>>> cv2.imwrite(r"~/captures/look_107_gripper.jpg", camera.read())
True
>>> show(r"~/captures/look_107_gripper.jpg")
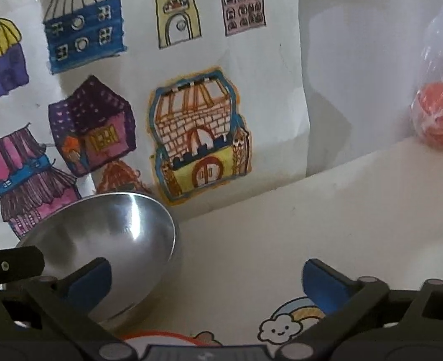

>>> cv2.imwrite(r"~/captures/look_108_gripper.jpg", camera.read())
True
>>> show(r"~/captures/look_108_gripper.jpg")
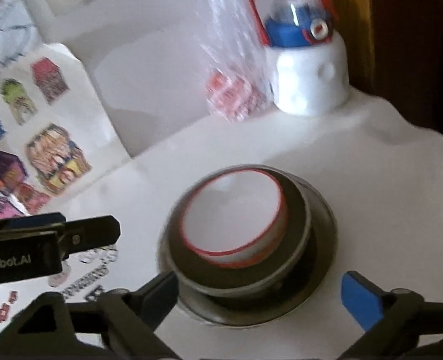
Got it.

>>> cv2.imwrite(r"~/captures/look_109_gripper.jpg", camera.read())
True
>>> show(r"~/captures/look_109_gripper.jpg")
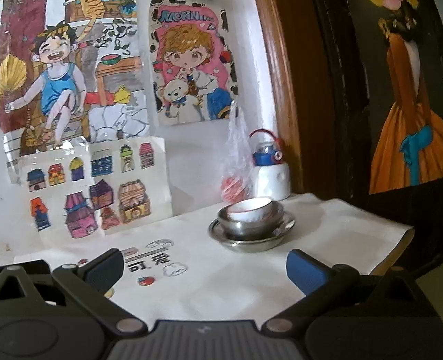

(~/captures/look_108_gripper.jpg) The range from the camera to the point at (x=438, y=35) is 405 millimeters.
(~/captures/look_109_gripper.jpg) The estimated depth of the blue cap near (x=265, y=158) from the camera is 687 millimeters.
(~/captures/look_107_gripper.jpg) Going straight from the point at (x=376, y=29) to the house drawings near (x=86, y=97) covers 280 millimeters.
